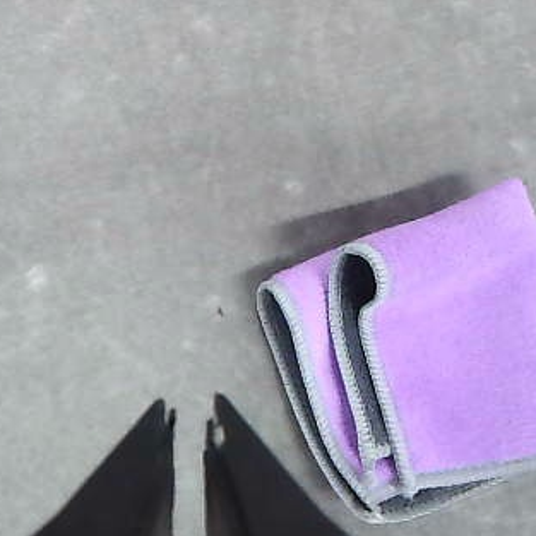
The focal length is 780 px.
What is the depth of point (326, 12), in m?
0.40
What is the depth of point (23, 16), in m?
0.35
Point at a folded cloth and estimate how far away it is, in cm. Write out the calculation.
Location: (442, 343)
Edges: (386, 228), (476, 485)
Size in the image = √((476 − 386)² + (485 − 228)²) = 272 px
True size ≈ 11.9 cm
Distance from the camera = focal length × true size / size in the image = 780 × 11.9 / 272 = 34.1 cm
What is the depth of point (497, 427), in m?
0.35
